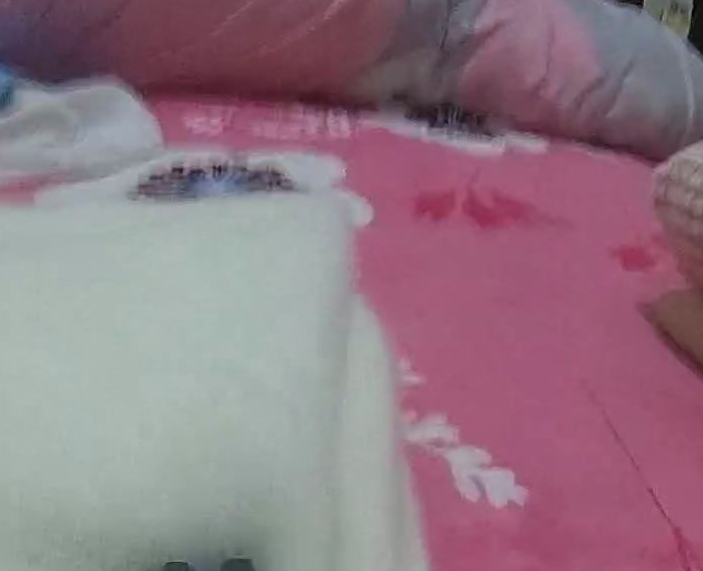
The range from the camera to point (612, 238) is 60.1 cm.
The camera sees point (459, 455) at a depth of 26.9 cm.
The additional distance from the camera to point (469, 239), beyond point (381, 344), is 31.9 cm.
In camera coordinates, point (608, 533) has a depth of 23.8 cm.
The distance from the camera to point (356, 482) comes out to 16.2 cm.
Looking through the camera, point (284, 136) is about 72.1 cm away.
